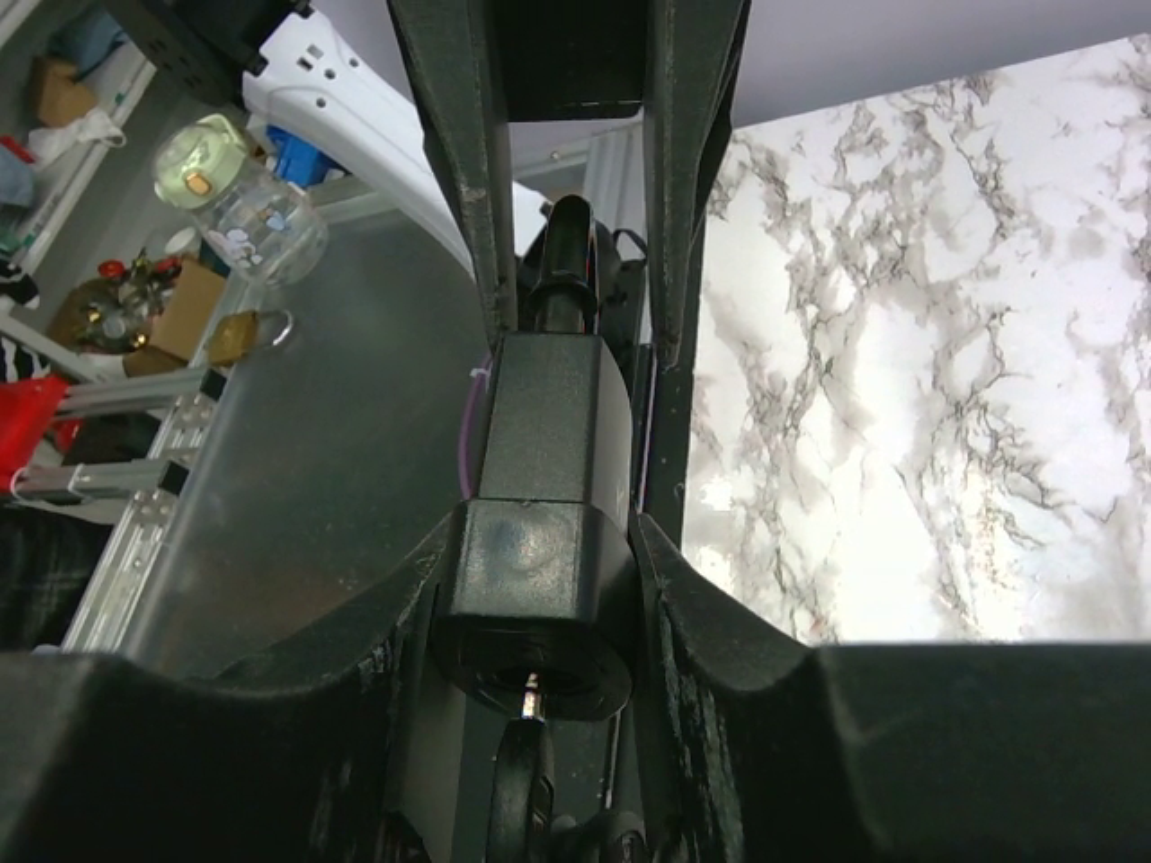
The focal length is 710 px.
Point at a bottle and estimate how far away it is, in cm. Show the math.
Pixel: (258, 220)
Opposite edges: (205, 239), (271, 173)
Size in pixels = sqrt((271 - 205)**2 + (239 - 173)**2) = 93 px
Physical size ~ 10.4 cm
Depth = focal length * physical size / size in pixels = 710 * 10.4 / 93 = 79.4 cm
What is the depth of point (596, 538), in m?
0.099
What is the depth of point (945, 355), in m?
0.484
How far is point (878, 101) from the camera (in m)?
0.617
